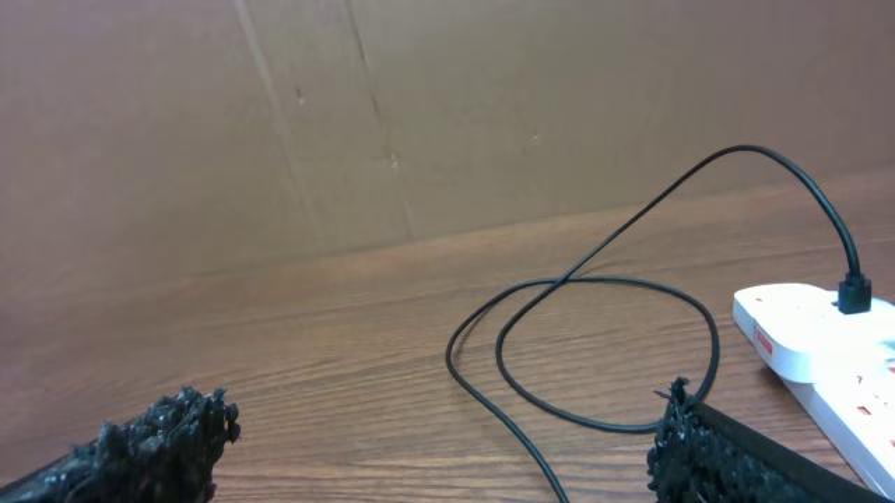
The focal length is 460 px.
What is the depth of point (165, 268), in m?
0.748
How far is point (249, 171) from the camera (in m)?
0.654
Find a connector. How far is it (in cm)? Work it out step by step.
Location: (856, 292)
Opposite edges: (854, 275), (854, 313)
Apparent span = 313 - 275 = 38 px
Physical span ≈ 2.2 cm
Depth = focal length · physical span / apparent span = 460 · 2.2 / 38 = 26.6 cm
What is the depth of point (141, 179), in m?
0.684
